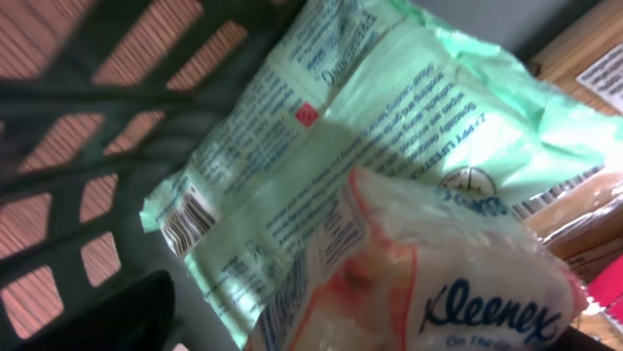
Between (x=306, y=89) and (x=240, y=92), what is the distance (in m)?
0.03

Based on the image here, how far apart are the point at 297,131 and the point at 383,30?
3.4 cm

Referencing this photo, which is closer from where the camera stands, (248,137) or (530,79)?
(530,79)

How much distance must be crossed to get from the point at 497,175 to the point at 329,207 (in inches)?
1.63

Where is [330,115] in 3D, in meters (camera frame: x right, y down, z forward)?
(0.005, -0.016, 0.086)

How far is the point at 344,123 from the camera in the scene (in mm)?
84

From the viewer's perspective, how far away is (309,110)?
88 mm

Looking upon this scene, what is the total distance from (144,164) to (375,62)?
89 mm

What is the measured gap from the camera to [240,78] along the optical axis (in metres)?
0.10

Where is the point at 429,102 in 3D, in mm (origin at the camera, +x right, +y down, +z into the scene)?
(28, -17, 75)

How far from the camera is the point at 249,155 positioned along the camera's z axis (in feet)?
0.32

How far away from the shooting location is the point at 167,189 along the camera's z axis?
114 mm

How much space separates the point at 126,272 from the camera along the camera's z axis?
12.6cm

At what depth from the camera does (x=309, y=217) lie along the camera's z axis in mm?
89

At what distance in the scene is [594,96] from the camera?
7.5cm

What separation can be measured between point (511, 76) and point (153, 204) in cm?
12.0

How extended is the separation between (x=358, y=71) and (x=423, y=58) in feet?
0.05

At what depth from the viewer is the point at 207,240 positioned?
10.6 centimetres

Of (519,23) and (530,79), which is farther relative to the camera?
(519,23)

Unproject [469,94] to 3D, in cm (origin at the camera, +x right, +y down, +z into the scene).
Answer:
(3.6, -1.9, 7.2)
